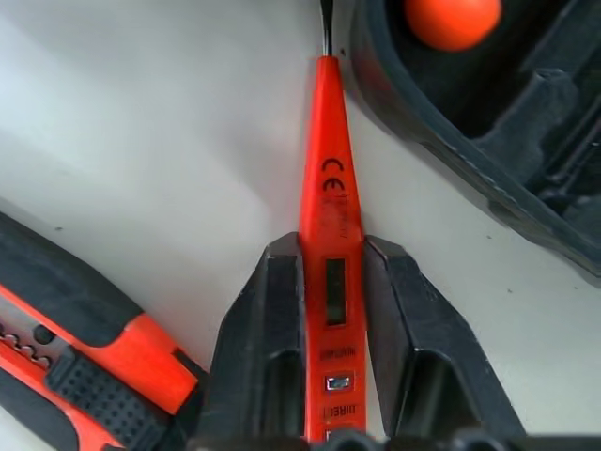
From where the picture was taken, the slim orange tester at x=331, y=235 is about 4 inches away.
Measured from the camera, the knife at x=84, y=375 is 3 inches away.
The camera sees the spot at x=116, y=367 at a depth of 3 inches.
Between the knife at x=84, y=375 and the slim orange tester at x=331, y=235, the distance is 3 inches.
